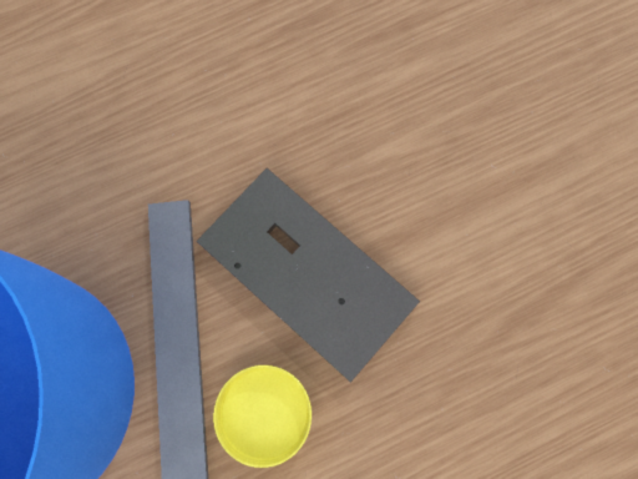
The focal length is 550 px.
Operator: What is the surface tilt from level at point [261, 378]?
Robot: 0 deg
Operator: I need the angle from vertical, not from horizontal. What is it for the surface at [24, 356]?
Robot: 90 deg
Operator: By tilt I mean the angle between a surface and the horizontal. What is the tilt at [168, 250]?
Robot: 0 deg
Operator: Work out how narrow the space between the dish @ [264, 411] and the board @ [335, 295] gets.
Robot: 1.0 inches
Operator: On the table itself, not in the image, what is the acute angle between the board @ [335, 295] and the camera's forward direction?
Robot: 49 deg
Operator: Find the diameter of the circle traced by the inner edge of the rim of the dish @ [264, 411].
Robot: 2.8 inches
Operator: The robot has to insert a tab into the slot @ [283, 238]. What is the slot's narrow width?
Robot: 0.4 inches
